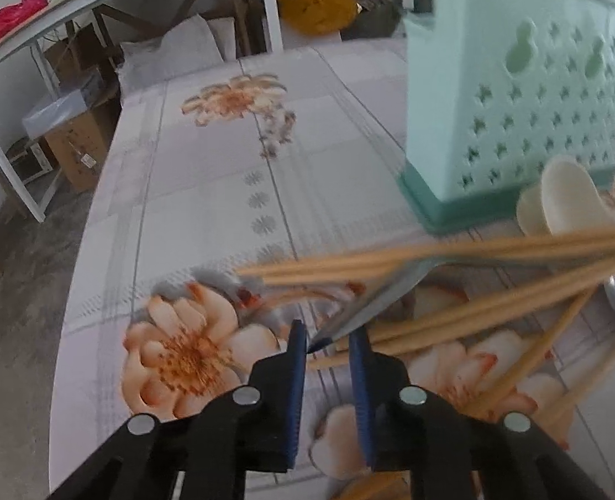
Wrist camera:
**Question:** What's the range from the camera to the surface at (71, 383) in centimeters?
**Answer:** 14 cm

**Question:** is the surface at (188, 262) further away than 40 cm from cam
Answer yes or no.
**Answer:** No

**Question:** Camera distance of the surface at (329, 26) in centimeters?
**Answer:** 131 cm

